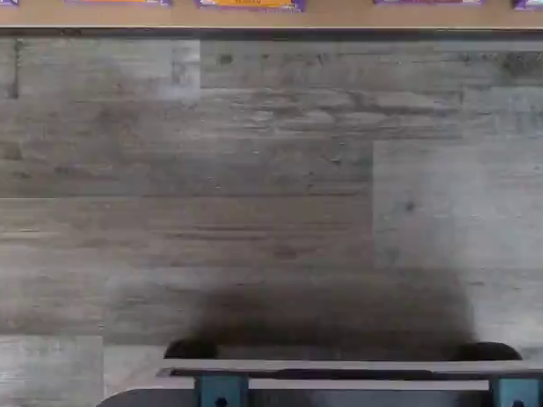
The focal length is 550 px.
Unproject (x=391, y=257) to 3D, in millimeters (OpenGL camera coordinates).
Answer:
(172, -78, -785)

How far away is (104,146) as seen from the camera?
80.1cm

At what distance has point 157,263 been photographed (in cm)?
79.8

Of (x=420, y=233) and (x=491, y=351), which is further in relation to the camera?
(x=420, y=233)

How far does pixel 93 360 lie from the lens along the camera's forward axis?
80.0 cm

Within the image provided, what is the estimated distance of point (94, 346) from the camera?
0.800 metres

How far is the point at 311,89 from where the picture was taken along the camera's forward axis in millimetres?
790

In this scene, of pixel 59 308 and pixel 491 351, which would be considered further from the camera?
pixel 59 308

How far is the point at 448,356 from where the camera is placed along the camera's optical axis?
0.782 meters

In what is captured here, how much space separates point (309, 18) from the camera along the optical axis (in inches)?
28.40

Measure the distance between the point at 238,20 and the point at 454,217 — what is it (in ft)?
1.321

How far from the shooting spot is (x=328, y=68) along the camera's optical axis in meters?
0.789

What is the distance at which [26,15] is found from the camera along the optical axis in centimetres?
73.5

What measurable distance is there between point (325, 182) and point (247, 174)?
4.43 inches

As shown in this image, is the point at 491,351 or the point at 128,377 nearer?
the point at 491,351

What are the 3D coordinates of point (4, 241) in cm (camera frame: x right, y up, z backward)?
(-38.6, -5.5, -80.6)

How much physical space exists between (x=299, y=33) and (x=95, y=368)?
563 millimetres

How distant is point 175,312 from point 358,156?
34.6 centimetres

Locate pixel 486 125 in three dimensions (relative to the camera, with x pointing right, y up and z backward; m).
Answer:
(0.305, 0.110, -0.780)

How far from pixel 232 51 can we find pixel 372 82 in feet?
0.676

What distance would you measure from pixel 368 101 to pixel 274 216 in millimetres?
213
